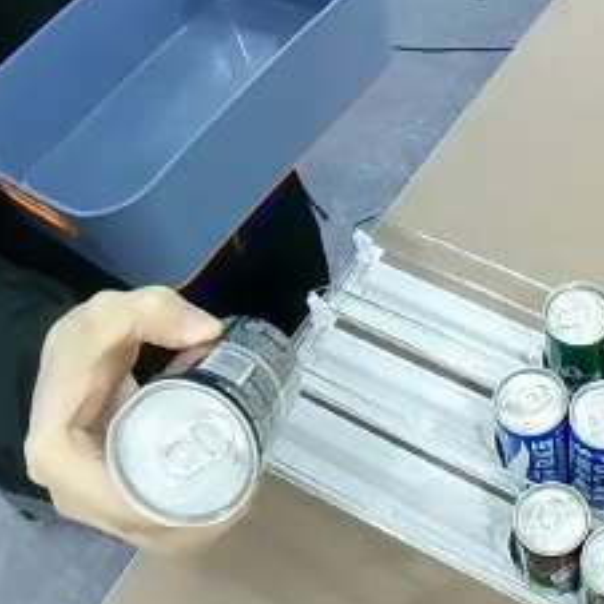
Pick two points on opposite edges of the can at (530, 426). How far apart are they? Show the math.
Real span ≈ 4.5 cm
Opposite edges: (498, 426), (565, 426)
Span in pixels = 565 - 498 = 67 px
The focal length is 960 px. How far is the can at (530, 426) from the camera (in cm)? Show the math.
Distance from the camera = focal length * real span / span in pixels = 960 * 4.5 / 67 = 64.5 cm
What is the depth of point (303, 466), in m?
0.801
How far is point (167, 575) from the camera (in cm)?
78.1
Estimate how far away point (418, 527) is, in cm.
76.8
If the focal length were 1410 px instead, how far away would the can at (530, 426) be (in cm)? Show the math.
Distance from the camera = focal length * real span / span in pixels = 1410 * 4.5 / 67 = 94.7 cm
